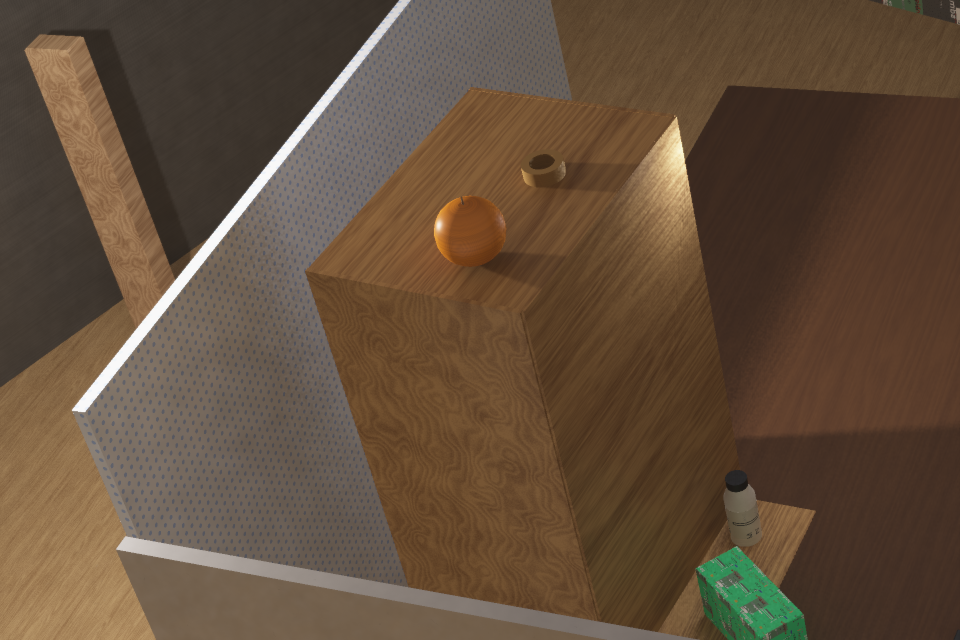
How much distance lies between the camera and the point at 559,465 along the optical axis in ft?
8.062

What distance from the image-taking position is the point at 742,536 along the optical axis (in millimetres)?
2850

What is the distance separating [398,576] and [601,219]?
4.089ft

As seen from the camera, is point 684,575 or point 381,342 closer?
point 381,342

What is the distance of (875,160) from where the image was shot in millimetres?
3498

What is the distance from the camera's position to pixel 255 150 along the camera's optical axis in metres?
5.322

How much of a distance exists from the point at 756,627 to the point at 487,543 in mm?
355

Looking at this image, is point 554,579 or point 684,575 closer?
point 554,579

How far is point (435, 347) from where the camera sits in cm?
243.0

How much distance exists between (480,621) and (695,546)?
0.840m

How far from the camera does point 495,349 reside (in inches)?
93.54

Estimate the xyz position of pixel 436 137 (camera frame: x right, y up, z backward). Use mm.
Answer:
(-55, 231, -2632)

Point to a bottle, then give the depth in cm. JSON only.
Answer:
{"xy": [741, 510], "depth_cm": 281.9}

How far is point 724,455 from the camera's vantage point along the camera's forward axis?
286.2 centimetres

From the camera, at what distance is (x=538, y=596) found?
2650 mm

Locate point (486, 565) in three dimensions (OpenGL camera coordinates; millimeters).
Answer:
(8, -315, -2665)

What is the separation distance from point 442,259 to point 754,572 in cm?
62.7

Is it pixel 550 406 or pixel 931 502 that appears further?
pixel 931 502
